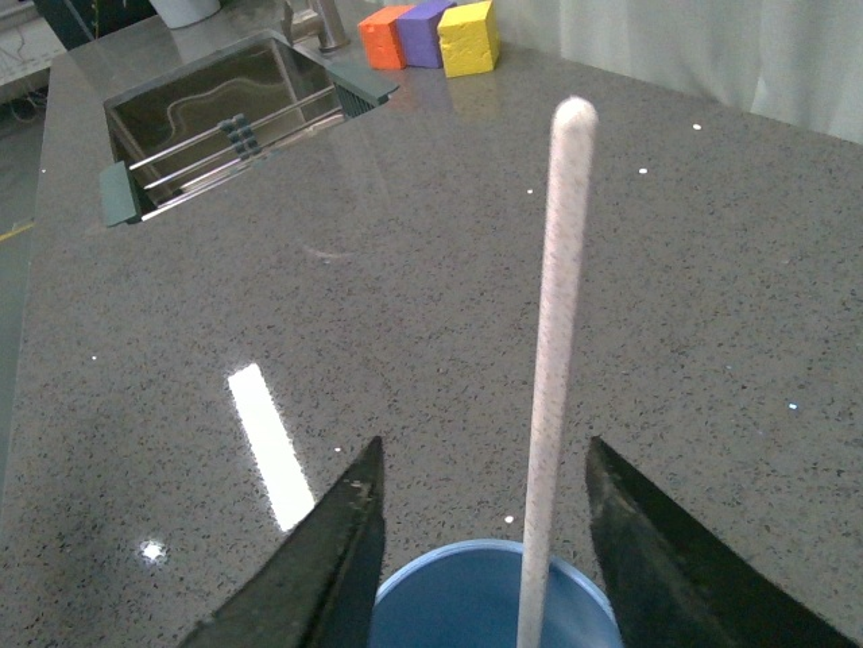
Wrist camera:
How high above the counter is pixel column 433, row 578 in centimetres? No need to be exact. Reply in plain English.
Relative to the counter, the height of pixel column 433, row 578 is 9 cm.
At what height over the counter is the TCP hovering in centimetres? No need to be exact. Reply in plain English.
The fingertips are 16 cm off the counter.
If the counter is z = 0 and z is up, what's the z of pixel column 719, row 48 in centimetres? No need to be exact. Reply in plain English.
Measured up from the counter, pixel column 719, row 48 is at 4 cm.
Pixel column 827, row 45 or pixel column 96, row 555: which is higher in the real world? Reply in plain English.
Of pixel column 827, row 45 and pixel column 96, row 555, pixel column 827, row 45 is higher.
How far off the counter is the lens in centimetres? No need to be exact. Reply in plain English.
The camera is 25 cm above the counter.
